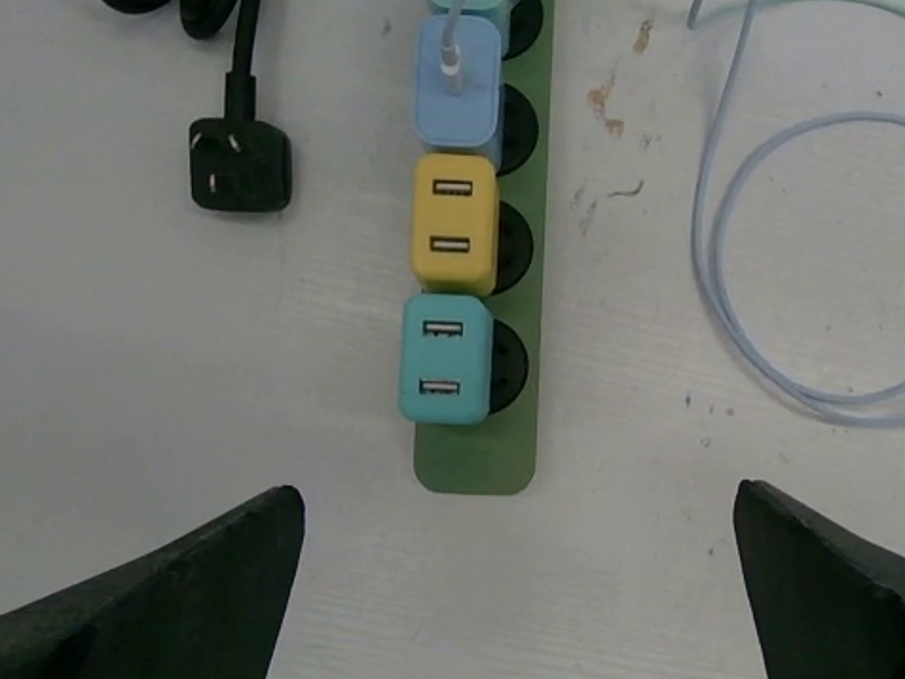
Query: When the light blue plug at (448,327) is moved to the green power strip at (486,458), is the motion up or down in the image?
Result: Down
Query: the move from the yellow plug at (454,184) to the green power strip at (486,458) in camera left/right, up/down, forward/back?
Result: Right by 0.5 cm, down by 9.1 cm, forward by 5.4 cm
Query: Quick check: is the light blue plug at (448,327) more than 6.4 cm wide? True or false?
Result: False
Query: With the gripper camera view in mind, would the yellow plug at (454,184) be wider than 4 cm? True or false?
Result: False
